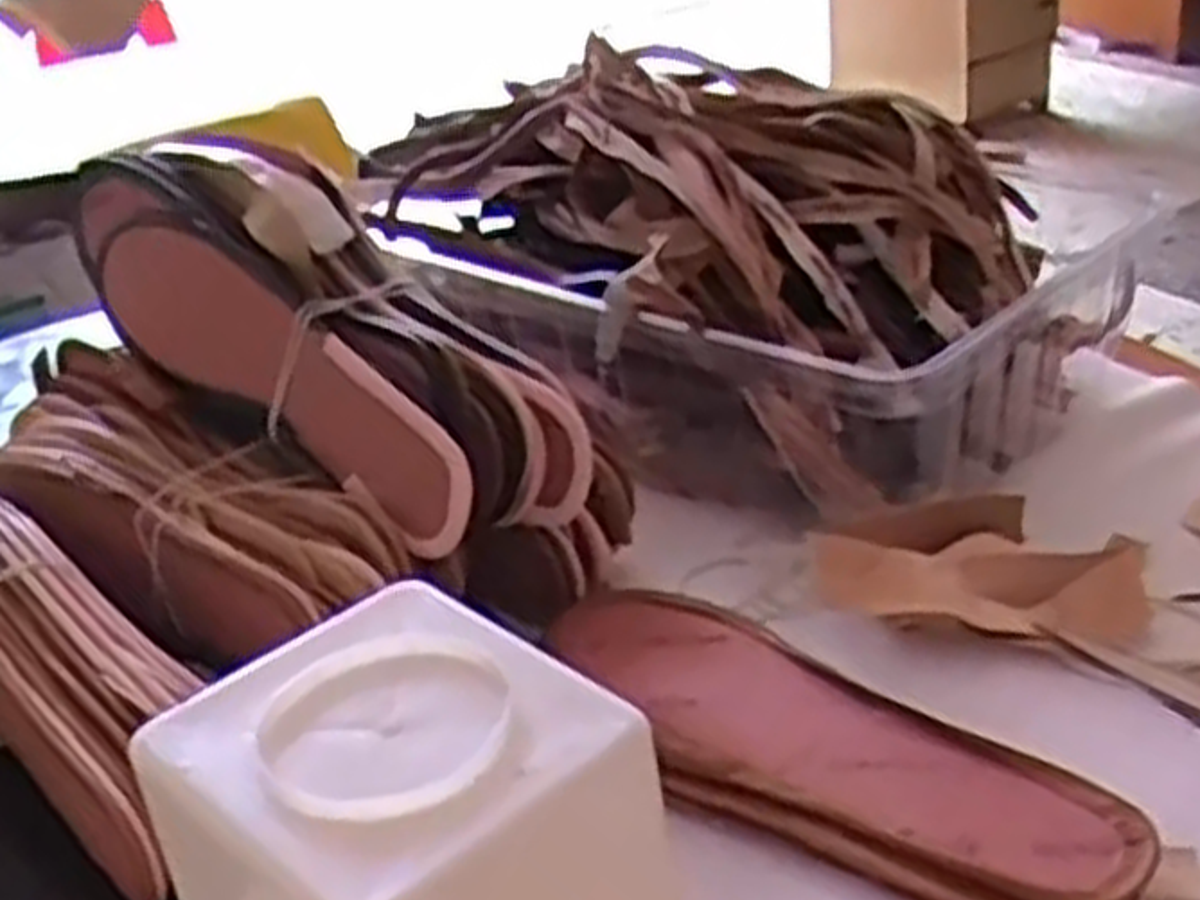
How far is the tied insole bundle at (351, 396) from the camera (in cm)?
61.0
